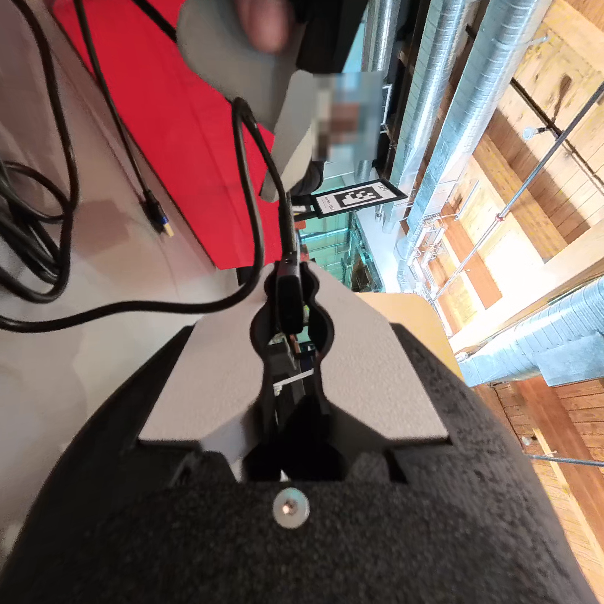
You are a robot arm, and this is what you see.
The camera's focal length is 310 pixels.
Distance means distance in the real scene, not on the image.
est. distance the point at (406, 51) to the point at (289, 326) ... 5.76 metres
real distance the point at (454, 203) to the point at (557, 276) ... 2.55 metres
direct distance the point at (513, 410)–the point at (569, 333) ... 2.91 metres
camera range to the point at (406, 51) ... 4.36 metres
depth to the point at (557, 276) ... 2.57 metres
